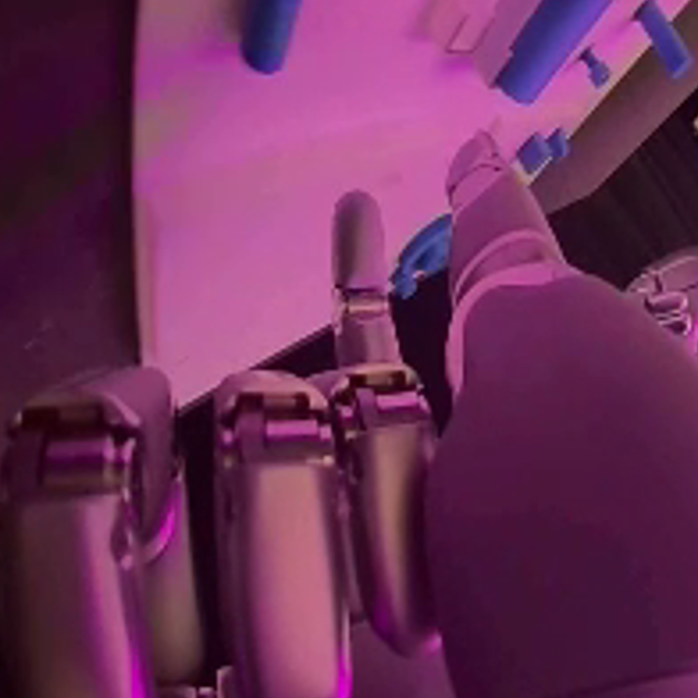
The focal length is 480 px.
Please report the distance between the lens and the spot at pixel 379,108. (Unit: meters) The depth is 0.198 meters.
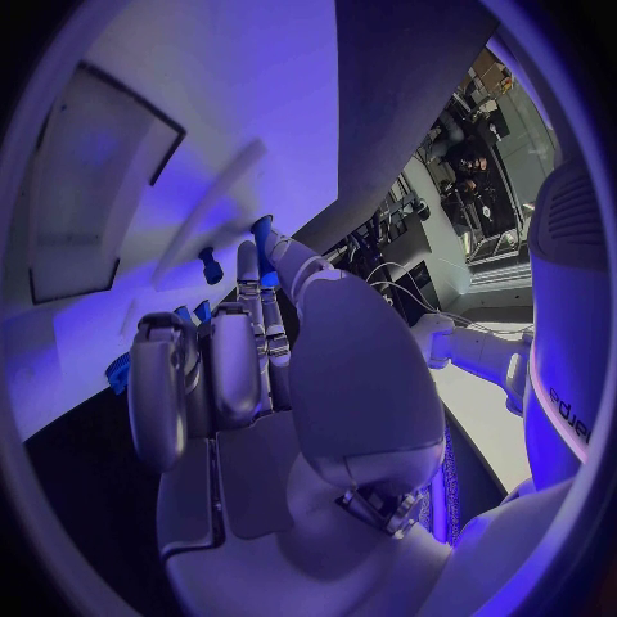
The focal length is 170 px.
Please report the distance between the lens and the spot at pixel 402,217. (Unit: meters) The depth is 1.311 meters.
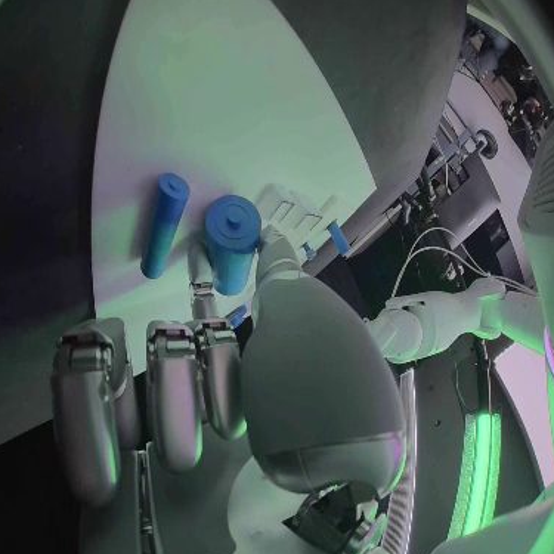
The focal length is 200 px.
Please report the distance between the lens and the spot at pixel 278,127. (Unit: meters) The depth is 0.100 meters.
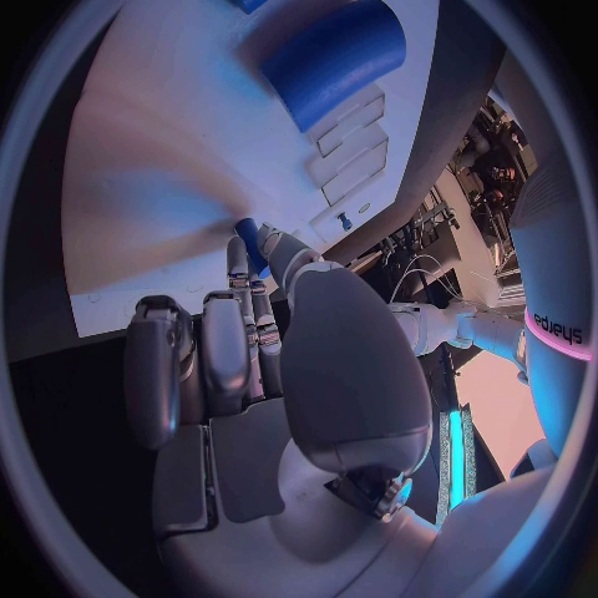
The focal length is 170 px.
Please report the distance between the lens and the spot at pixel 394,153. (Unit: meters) The depth is 0.146 meters.
